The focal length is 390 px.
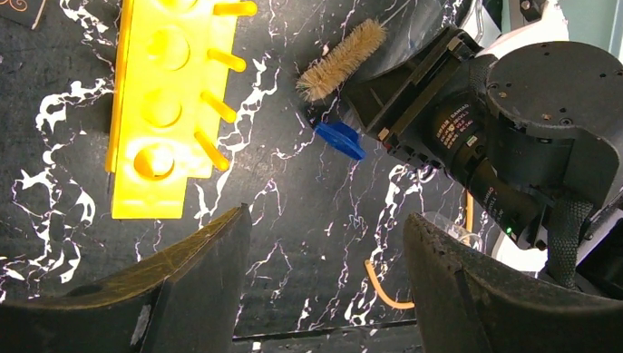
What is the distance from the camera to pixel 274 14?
0.32 meters

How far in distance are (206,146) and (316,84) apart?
112mm

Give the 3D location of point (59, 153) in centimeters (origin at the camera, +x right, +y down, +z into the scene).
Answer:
(-17.9, -1.6, 28.5)

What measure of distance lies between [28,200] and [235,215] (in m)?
0.23

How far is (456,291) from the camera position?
0.09 meters

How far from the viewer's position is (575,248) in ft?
0.63

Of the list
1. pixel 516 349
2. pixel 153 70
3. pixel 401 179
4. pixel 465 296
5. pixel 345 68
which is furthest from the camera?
pixel 401 179

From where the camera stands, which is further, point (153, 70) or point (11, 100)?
point (11, 100)

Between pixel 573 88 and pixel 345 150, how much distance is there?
0.21 m

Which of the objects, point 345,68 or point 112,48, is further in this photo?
point 345,68

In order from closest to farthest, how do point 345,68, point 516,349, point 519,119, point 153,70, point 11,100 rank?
point 516,349 → point 519,119 → point 153,70 → point 11,100 → point 345,68

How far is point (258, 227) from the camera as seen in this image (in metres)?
0.38

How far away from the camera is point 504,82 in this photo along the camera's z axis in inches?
6.99

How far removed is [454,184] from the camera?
0.49m

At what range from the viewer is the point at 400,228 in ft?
1.55

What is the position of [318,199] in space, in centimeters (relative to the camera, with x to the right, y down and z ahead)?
(0.8, 2.3, 40.2)

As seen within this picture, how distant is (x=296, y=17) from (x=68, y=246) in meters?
0.26

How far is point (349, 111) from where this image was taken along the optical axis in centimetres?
38.0

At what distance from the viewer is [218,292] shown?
4.37 inches

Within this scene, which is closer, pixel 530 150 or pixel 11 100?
pixel 530 150

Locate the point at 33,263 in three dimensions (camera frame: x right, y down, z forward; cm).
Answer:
(-20.9, 6.6, 30.4)

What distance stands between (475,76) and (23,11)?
0.29m

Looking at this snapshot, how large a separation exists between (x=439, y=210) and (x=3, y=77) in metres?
0.45
